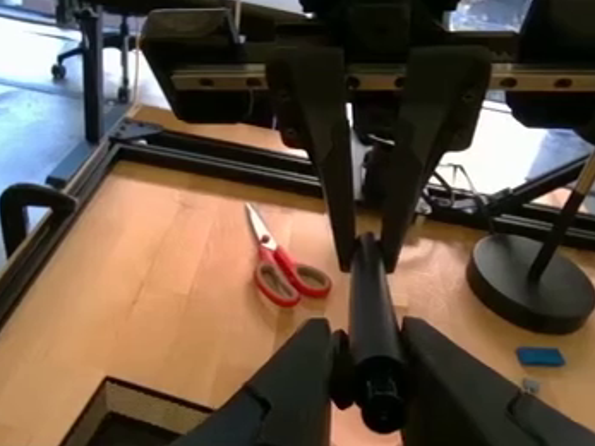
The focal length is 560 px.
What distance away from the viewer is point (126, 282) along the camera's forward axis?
56.6 cm

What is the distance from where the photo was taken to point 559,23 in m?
0.20

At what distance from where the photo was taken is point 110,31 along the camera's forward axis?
9.367ft

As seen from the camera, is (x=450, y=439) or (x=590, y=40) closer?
(x=450, y=439)

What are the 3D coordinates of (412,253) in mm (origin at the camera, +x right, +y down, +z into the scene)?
(144, 38, 696)

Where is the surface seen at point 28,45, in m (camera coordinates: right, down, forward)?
(-1.491, -0.980, 3.099)

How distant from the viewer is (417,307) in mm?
613

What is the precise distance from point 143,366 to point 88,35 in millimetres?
1929

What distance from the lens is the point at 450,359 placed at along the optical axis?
8.2 centimetres

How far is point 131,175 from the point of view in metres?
0.73

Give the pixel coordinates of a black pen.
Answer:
(369,314)

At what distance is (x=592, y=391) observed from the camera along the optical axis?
1.818ft

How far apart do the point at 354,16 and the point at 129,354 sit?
1.249 ft

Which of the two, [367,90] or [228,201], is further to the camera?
[228,201]

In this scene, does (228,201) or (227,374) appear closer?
(227,374)

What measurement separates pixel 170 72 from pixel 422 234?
0.56 meters

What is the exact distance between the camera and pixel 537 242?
0.72 meters

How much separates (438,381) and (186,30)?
182mm
